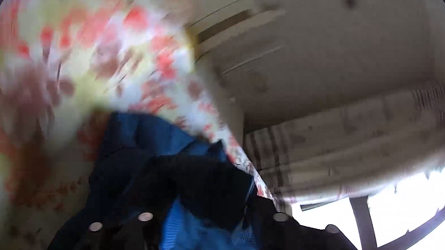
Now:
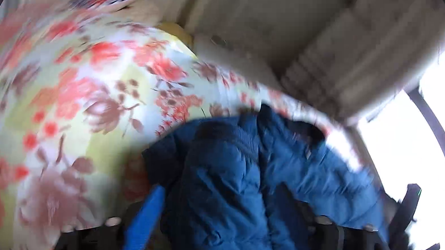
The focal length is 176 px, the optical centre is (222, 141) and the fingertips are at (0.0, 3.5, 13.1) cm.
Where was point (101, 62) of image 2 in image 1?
[130, 25]
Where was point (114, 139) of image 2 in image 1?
[97, 89]
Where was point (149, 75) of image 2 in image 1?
[152, 61]
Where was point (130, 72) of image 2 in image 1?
[142, 48]
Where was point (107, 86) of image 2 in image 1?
[121, 45]
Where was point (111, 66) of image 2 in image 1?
[134, 32]
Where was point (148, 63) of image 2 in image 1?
[158, 52]
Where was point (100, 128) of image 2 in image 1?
[94, 72]
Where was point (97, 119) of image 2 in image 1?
[97, 64]
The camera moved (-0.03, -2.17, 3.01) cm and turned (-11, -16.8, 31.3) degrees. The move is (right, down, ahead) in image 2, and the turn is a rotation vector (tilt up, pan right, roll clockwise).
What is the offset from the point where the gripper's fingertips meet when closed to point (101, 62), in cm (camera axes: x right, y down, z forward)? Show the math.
Match in image 1: (130, 25)
Lens distortion: too large to triangulate
Depth ≈ 17.5 cm
Right of the camera ≈ -16.1 cm
Down from the camera ≈ -10.5 cm
From the fingertips = (right, down, depth) − fingertips = (-16.1, -10.5, 17.5) − (0.0, 3.5, 13.1) = (-16.1, -14.0, 4.4) cm
If I closed now, would that point be between the fingertips? no
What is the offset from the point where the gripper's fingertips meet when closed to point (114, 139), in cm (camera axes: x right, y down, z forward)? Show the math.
Match in image 1: (97, 89)
Lens distortion: too large to triangulate
Depth ≈ 16.1 cm
Right of the camera ≈ -11.5 cm
Down from the camera ≈ -0.2 cm
From the fingertips = (right, down, depth) − fingertips = (-11.5, -0.2, 16.1) − (0.0, 3.5, 13.1) = (-11.5, -3.7, 3.0) cm
If I closed now, would that point be between the fingertips? no
